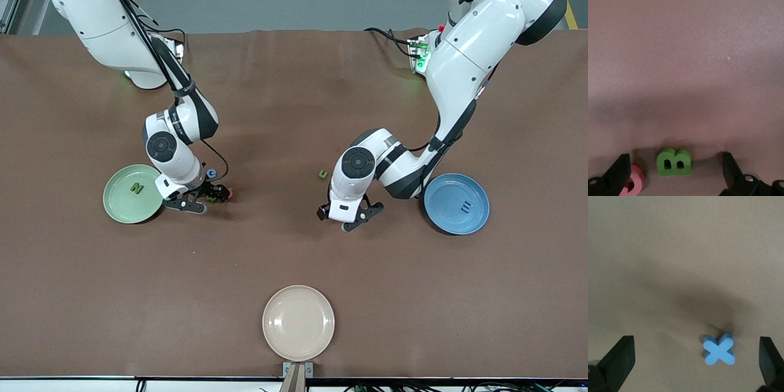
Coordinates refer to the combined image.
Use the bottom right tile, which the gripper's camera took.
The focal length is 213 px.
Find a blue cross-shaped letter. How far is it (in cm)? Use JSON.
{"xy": [719, 350], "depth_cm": 16.8}
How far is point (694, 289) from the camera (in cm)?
16.6
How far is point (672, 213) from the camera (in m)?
0.155
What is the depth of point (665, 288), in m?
0.166
